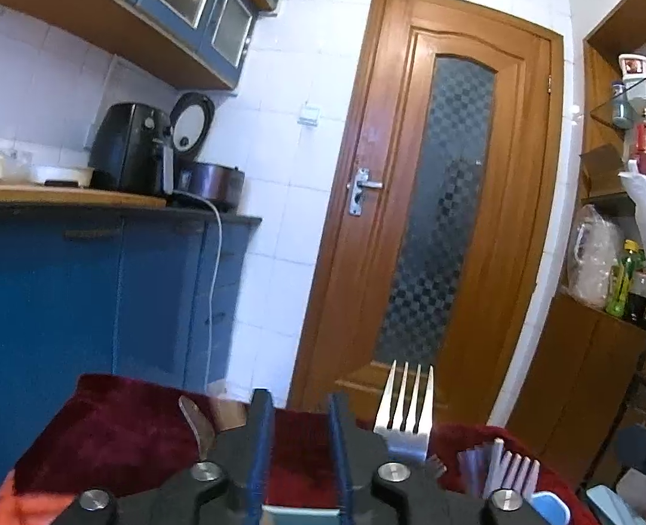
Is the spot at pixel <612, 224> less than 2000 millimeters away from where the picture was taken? Yes.
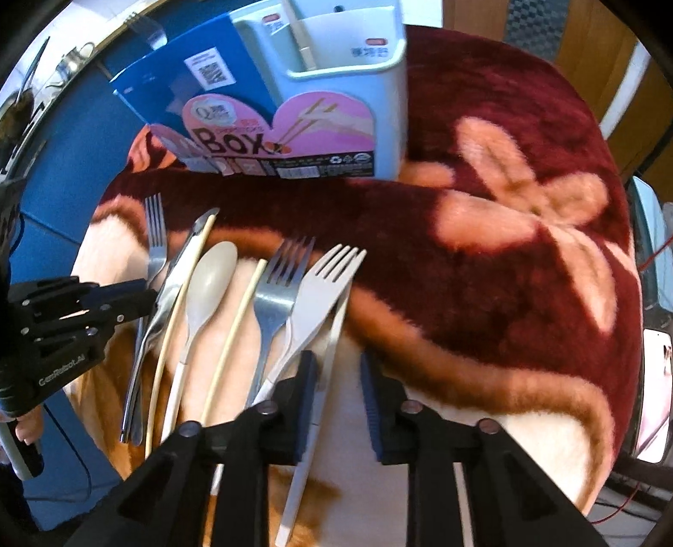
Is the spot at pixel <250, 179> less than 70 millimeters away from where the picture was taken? No.
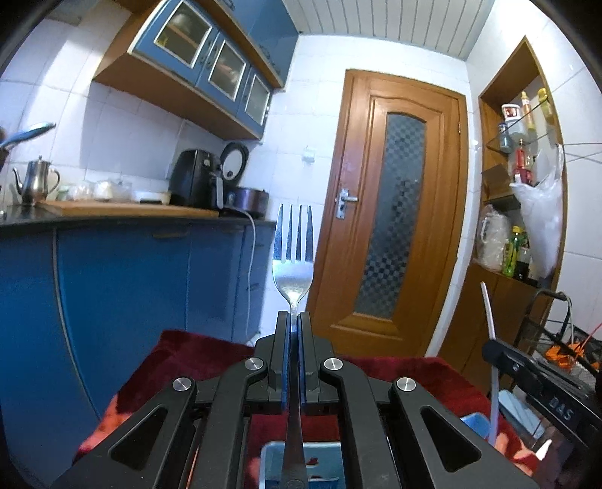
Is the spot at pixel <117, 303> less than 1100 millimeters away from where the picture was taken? Yes.
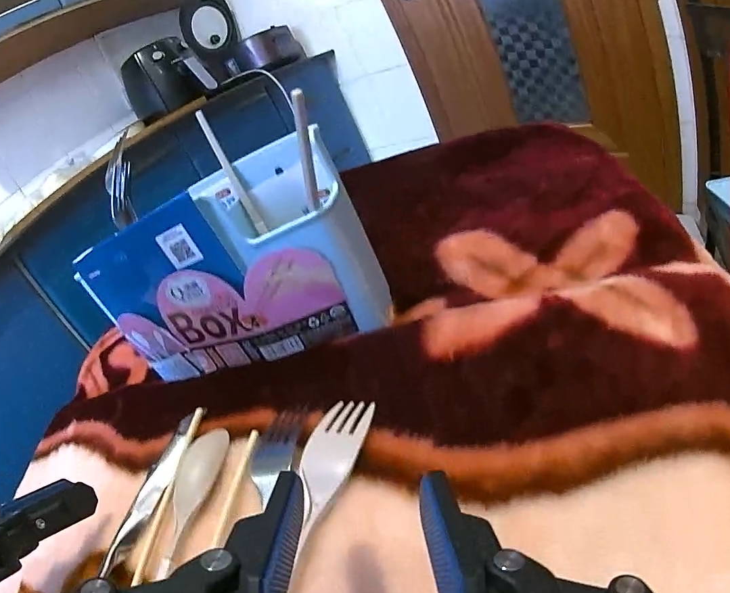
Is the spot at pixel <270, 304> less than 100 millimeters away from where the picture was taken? No.
